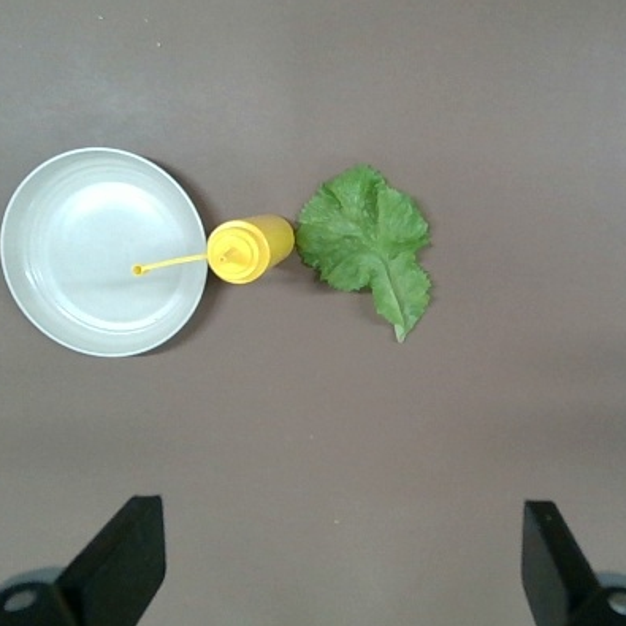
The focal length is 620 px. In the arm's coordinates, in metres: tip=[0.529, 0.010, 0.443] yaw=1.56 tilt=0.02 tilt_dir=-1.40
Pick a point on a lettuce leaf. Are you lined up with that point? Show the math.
Lettuce leaf: pixel (371, 238)
Where the gripper would land: (381, 300)
Error right in the picture ≈ -0.010 m
Error up in the picture ≈ 0.059 m
Picture right, in the arm's axes = (cos(yaw), sin(yaw)) = (cos(1.56), sin(1.56)) = (0.011, 1.000)
Picture up, in the arm's axes = (-sin(yaw), cos(yaw)) = (-1.000, 0.011)
Move = error right × picture right + error up × picture up = -0.010 × (0.011, 1.000) + 0.059 × (-1.000, 0.011) = (-0.059, -0.009) m
Goal = tip + move = (0.529, 0.010) + (-0.059, -0.009) = (0.470, 0.001) m
Length of the move = √((-0.059)² + (-0.009)²) = 0.060 m
Lined up (within 0.02 m)? 0.060 ≥ 0.02, so no
